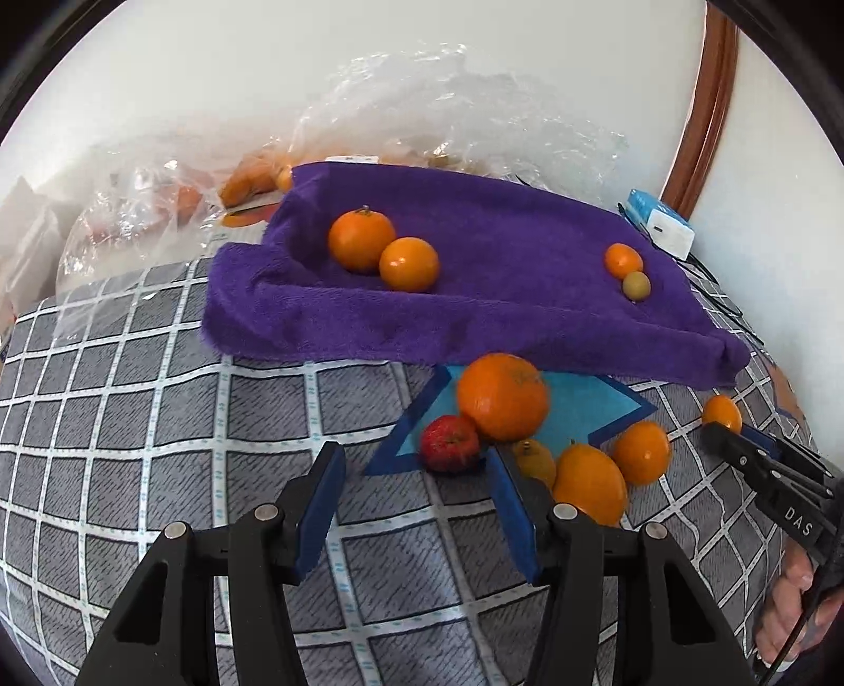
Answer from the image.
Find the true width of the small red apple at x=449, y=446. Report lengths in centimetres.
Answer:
2.3 centimetres
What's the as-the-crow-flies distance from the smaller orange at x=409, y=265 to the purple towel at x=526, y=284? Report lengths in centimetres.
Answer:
9.1 centimetres
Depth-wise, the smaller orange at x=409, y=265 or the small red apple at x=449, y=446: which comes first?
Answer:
the small red apple
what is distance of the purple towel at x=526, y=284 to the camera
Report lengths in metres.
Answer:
0.213 metres
